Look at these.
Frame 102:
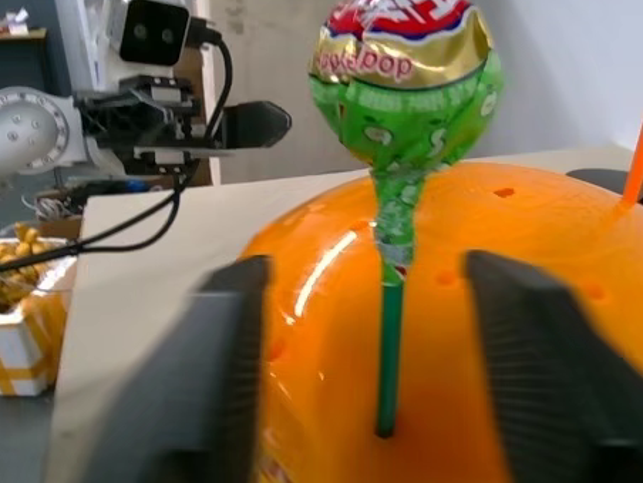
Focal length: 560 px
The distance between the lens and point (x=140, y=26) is 0.332 m.
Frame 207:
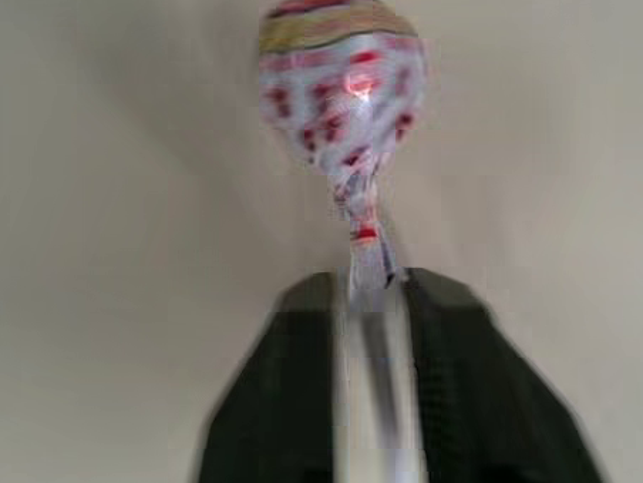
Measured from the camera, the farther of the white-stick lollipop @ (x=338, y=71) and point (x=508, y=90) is point (x=508, y=90).
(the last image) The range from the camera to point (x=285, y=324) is 0.076 m.
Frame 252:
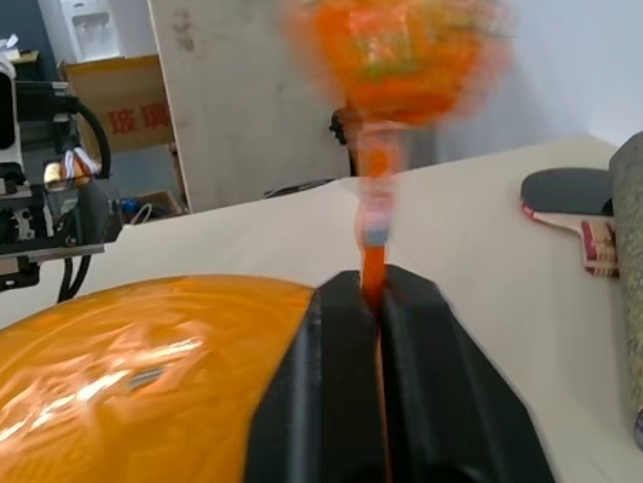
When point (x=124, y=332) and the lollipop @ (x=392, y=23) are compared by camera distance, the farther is point (x=124, y=332).
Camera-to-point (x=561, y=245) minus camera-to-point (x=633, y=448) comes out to 0.213 m.
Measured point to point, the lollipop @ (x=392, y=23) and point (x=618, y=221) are 0.466 m apart.
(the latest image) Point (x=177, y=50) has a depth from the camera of 0.976 m.
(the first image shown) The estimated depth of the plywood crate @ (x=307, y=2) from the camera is 1.040 m.
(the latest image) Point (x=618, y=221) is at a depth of 0.490 m.
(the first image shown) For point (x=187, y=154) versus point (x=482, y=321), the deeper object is point (x=187, y=154).
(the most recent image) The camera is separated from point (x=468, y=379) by 0.066 m.
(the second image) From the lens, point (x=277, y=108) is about 0.086 m away.
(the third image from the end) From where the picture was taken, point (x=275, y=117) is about 0.334 m away.
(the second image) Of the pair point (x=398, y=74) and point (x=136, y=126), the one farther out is point (x=136, y=126).
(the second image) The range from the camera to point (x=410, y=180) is 0.104 m.
